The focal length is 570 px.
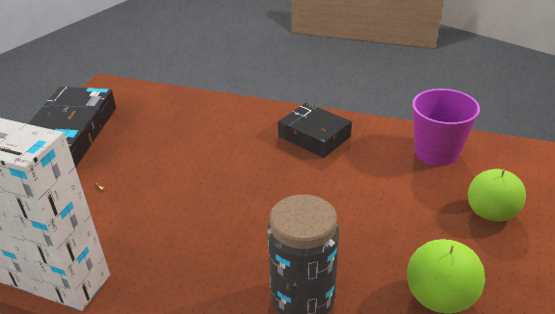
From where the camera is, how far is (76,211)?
58.7cm

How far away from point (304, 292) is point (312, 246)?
6.4cm

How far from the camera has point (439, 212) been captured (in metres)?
0.747

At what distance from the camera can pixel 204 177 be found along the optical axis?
0.814m

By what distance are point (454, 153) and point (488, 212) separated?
126 mm

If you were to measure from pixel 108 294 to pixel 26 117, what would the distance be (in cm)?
202.9

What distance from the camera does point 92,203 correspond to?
0.776m

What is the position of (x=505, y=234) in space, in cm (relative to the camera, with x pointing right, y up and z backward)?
(27.8, -9.5, -71.3)

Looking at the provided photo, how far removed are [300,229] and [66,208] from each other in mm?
238

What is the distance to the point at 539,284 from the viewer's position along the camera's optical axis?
25.63 inches

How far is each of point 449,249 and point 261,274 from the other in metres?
0.213

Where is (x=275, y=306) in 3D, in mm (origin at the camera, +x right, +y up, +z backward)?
(-3, -164, -621)

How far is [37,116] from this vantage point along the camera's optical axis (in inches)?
34.92

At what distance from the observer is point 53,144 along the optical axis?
1.751 feet

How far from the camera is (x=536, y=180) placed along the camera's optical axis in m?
0.791

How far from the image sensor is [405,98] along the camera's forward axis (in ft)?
8.072

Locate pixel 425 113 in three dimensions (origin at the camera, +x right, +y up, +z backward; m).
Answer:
(0.212, 0.063, -0.840)
